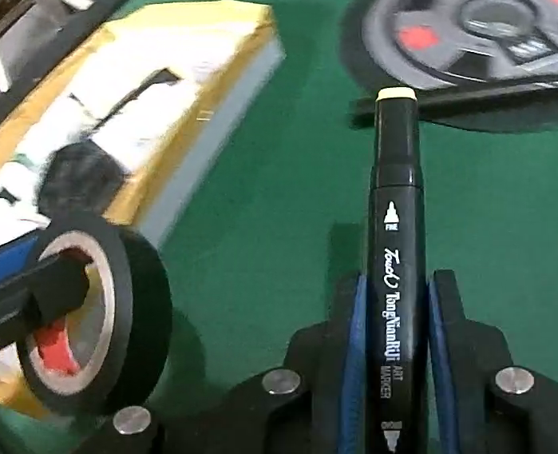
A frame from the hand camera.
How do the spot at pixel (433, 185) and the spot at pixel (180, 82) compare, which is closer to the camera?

the spot at pixel (433, 185)

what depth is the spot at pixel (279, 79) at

32.7 centimeters

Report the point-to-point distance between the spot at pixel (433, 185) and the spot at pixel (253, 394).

18.8 centimeters

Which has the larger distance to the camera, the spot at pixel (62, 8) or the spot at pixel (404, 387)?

the spot at pixel (62, 8)

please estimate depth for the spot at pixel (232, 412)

7.9 centimeters

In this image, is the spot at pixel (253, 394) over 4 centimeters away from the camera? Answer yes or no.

yes

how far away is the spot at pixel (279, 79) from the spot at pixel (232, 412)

28.0 centimeters

